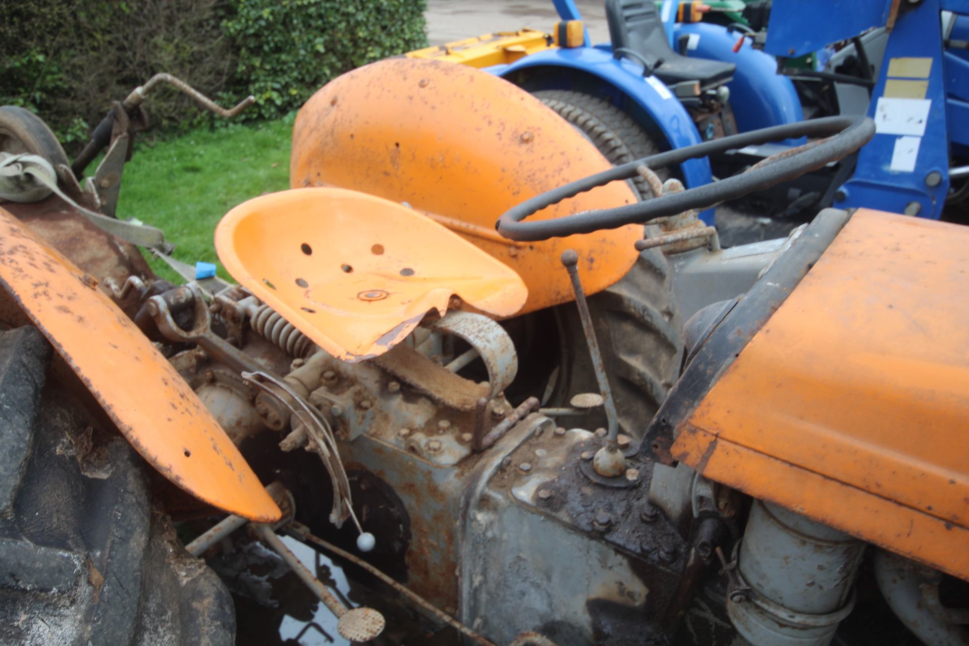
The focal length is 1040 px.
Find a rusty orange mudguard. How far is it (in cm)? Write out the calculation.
Pixel: (461, 163)
Opposite edges: (313, 96), (633, 241)
Size in pixels = sqrt((633 - 313)^2 + (241 - 96)^2) = 351 px
True size ≈ 62.9 cm
Depth = focal length * true size / size in pixels = 1040 * 62.9 / 351 = 186.4 cm
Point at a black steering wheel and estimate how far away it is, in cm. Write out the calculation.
Pixel: (694, 197)
Opposite edges: (499, 231), (874, 130)
Size in pixels = sqrt((874 - 499)^2 + (231 - 130)^2) = 388 px
True size ≈ 51.3 cm
Depth = focal length * true size / size in pixels = 1040 * 51.3 / 388 = 137.5 cm
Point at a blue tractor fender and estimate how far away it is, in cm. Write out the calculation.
Pixel: (619, 93)
Opposite edges: (538, 52), (708, 161)
Size in pixels = sqrt((708 - 538)^2 + (161 - 52)^2) = 202 px
True size ≈ 53.4 cm
Depth = focal length * true size / size in pixels = 1040 * 53.4 / 202 = 274.9 cm
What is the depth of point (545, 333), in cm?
211.8
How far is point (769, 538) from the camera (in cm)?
125.7
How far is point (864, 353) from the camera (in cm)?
115.9
